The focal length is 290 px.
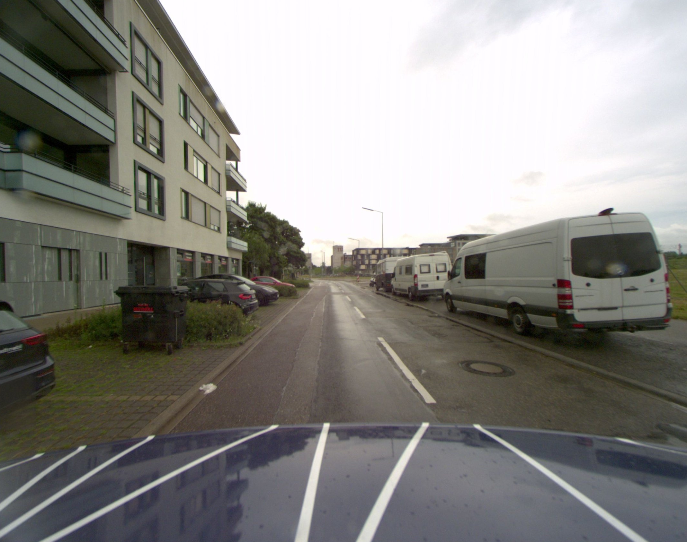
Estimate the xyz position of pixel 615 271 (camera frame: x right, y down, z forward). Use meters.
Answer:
(4.88, 0.02, 5.62)

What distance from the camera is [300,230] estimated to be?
65.6 meters

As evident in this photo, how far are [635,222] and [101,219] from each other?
1739 cm

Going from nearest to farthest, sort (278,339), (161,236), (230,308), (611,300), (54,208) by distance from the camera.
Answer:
(611,300) < (278,339) < (230,308) < (54,208) < (161,236)

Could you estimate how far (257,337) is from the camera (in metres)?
7.84

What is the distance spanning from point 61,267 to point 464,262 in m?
14.7

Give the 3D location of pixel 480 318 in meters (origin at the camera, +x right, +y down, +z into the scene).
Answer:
(4.72, 1.65, 10.47)

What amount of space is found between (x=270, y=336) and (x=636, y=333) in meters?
7.87

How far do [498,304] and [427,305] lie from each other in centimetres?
671

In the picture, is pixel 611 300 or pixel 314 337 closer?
pixel 611 300

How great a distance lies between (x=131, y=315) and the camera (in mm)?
5420

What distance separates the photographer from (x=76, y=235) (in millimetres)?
10932

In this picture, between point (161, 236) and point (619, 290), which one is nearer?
point (619, 290)

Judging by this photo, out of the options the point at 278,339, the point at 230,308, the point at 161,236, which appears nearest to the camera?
the point at 278,339

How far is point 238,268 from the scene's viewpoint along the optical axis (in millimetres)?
32264

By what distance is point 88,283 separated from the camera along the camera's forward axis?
11.4 m

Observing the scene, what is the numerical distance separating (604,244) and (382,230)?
92.6 feet

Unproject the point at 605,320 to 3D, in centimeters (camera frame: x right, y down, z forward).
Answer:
(479, 91, 569)

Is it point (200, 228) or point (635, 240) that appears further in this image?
point (200, 228)

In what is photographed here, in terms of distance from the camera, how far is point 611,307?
567 cm

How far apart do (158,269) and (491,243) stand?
18276 mm

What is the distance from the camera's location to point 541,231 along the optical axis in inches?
258

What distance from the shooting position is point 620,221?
5898 millimetres
